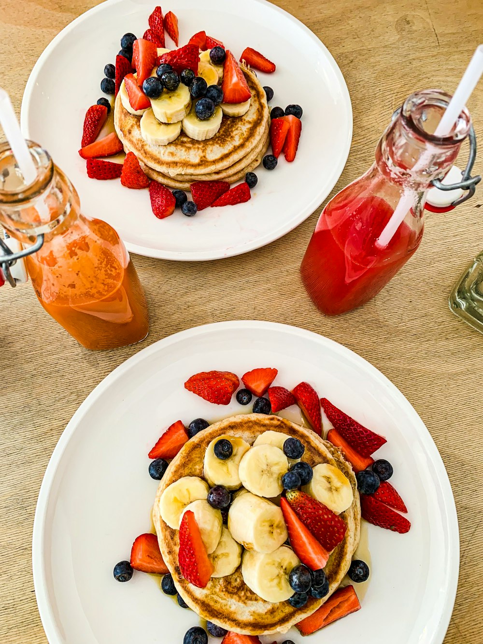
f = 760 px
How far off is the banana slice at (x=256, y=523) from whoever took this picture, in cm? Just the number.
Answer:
42.7
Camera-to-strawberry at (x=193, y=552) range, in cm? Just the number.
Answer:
42.5
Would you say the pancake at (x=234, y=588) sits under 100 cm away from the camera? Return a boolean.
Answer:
True
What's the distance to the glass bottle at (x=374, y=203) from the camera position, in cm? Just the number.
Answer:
45.9
